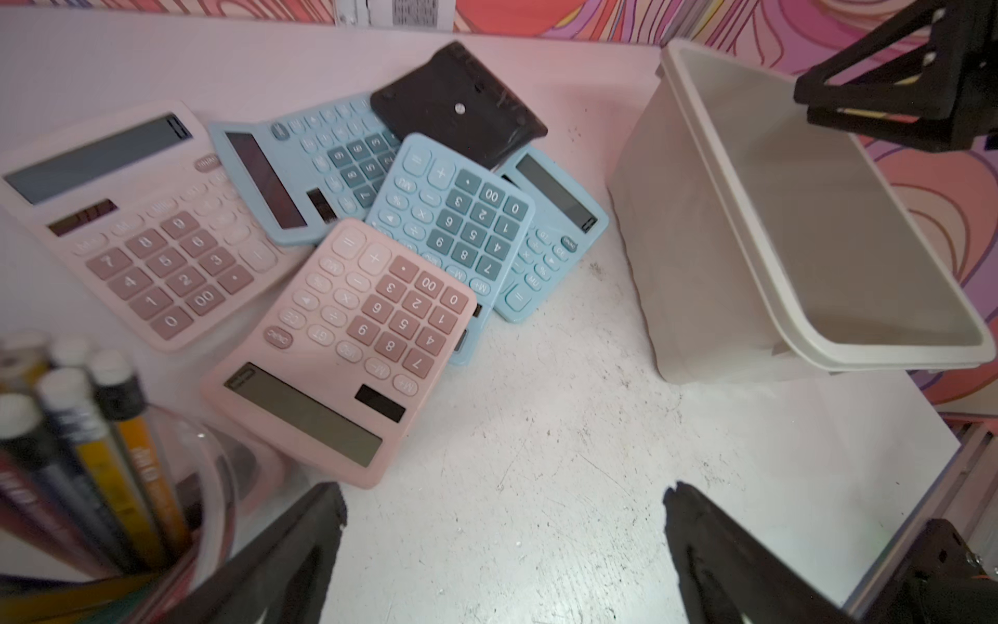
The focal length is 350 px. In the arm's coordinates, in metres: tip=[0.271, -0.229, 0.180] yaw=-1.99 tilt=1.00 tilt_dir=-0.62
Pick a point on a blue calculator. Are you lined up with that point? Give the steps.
Blue calculator: pixel (448, 209)
Spot straight below the gripper: (427, 509)
Error right in the picture: about -0.008 m (measured parallel to the ground, though from here the point appears right of the landing spot)
Error up in the picture: about 0.198 m
Picture right, in the arm's axes = (cos(yaw), sin(yaw)) = (cos(-1.99), sin(-1.99)) = (-0.407, -0.913)
Picture up, in the arm's axes = (-sin(yaw), cos(yaw)) = (0.913, -0.407)
Move = error right * picture right + error up * picture up = -0.008 * (-0.407, -0.913) + 0.198 * (0.913, -0.407) = (0.184, -0.073) m
Target = tip + move = (0.271, -0.229) + (0.184, -0.073) = (0.455, -0.302) m
Distance to move = sqrt(0.184^2 + (-0.073)^2) = 0.198 m
Lined up (within 0.02 m)? 0.198 >= 0.02, so no
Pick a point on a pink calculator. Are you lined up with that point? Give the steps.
Pink calculator: pixel (327, 382)
Spot straight below the gripper: (427, 509)
Error right in the picture: about -0.073 m
Error up in the picture: about 0.067 m
Picture right, in the arm's axes = (cos(yaw), sin(yaw)) = (cos(-1.99), sin(-1.99)) = (-0.407, -0.913)
Picture up, in the arm's axes = (-sin(yaw), cos(yaw)) = (0.913, -0.407)
Move = error right * picture right + error up * picture up = -0.073 * (-0.407, -0.913) + 0.067 * (0.913, -0.407) = (0.091, 0.039) m
Target = tip + move = (0.271, -0.229) + (0.091, 0.039) = (0.362, -0.190) m
Distance to move = sqrt(0.091^2 + 0.039^2) = 0.099 m
Lined up (within 0.02 m)? 0.099 >= 0.02, so no
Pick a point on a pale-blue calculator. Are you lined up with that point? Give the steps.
Pale-blue calculator: pixel (566, 226)
Spot straight below the gripper: (427, 509)
Error right in the picture: about 0.111 m
Error up in the picture: about 0.230 m
Picture right, in the arm's axes = (cos(yaw), sin(yaw)) = (cos(-1.99), sin(-1.99)) = (-0.407, -0.913)
Picture up, in the arm's axes = (-sin(yaw), cos(yaw)) = (0.913, -0.407)
Move = error right * picture right + error up * picture up = 0.111 * (-0.407, -0.913) + 0.230 * (0.913, -0.407) = (0.165, -0.195) m
Target = tip + move = (0.271, -0.229) + (0.165, -0.195) = (0.436, -0.424) m
Distance to move = sqrt(0.165^2 + (-0.195)^2) = 0.255 m
Lined up (within 0.02 m)? 0.255 >= 0.02, so no
